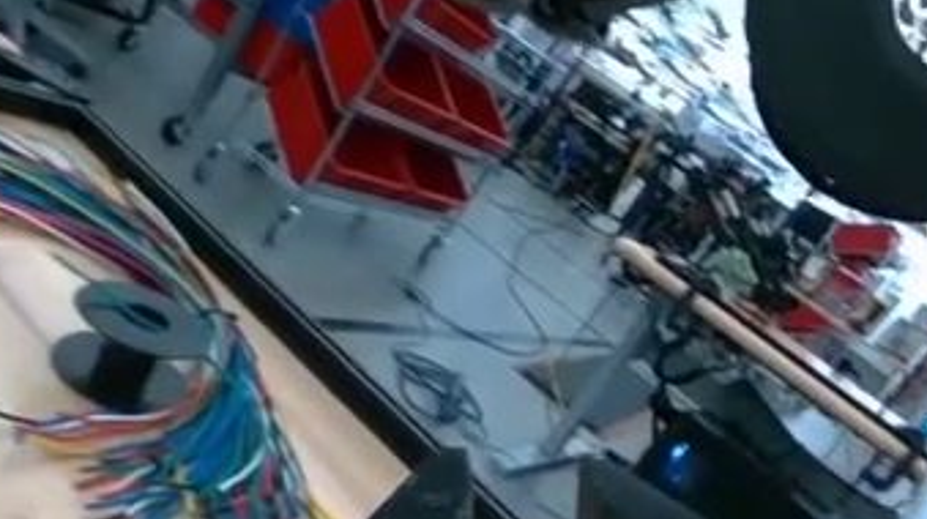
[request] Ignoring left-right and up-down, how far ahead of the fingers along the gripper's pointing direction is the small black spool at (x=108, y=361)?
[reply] 29 cm
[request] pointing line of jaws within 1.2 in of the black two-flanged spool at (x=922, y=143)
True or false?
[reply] false
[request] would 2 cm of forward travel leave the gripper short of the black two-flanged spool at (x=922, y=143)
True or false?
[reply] true
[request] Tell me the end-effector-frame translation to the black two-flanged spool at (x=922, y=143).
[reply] right: 6 cm / up: 4 cm / forward: 4 cm
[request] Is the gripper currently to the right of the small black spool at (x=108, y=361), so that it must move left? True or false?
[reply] true
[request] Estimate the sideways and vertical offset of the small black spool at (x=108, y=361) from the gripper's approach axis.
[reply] left: 17 cm / down: 10 cm
